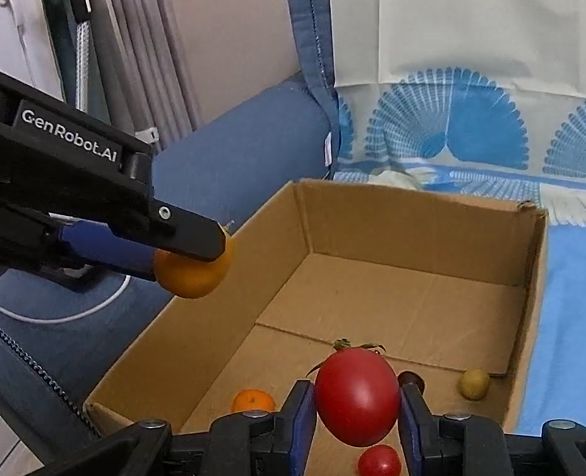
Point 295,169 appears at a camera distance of 67.1 centimetres.
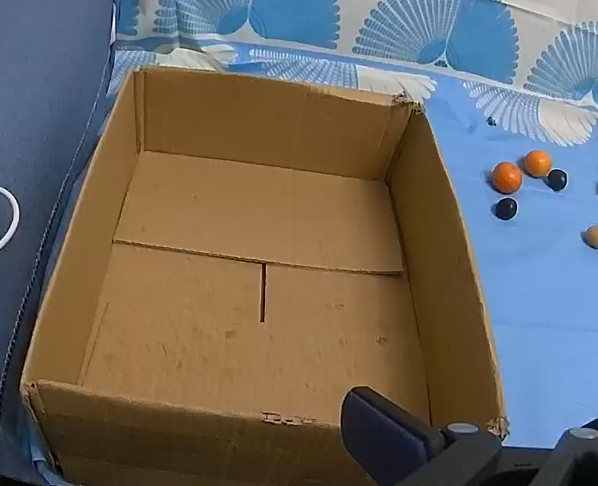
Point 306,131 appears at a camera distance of 54.2 centimetres.
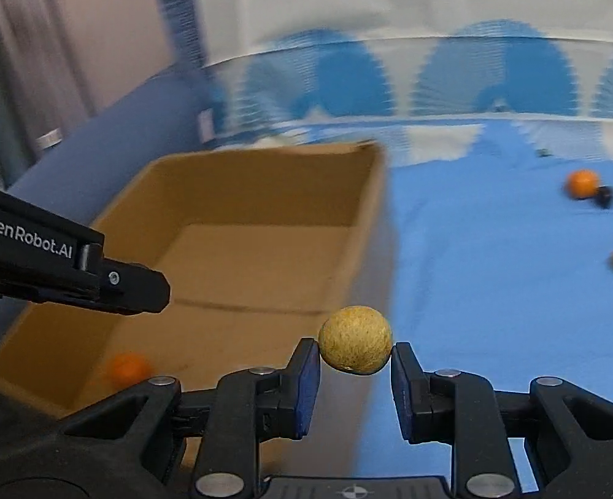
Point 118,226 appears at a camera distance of 46.8 centimetres.
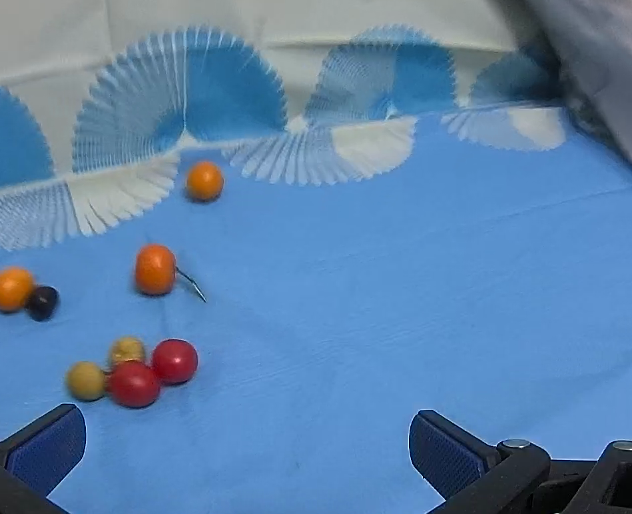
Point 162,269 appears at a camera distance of 36.4 centimetres.
